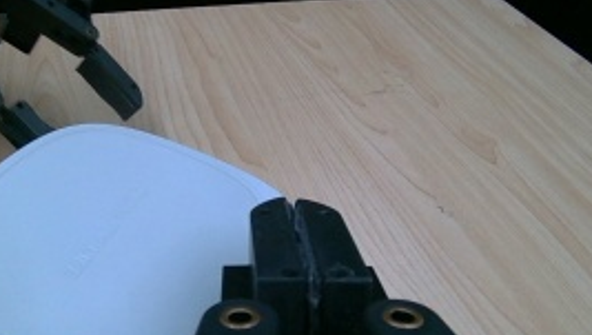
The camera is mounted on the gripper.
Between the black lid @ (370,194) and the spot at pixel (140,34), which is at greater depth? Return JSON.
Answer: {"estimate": null}
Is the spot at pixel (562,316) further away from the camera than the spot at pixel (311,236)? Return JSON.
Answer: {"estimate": true}
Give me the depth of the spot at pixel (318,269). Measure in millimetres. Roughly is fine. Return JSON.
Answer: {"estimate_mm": 82}
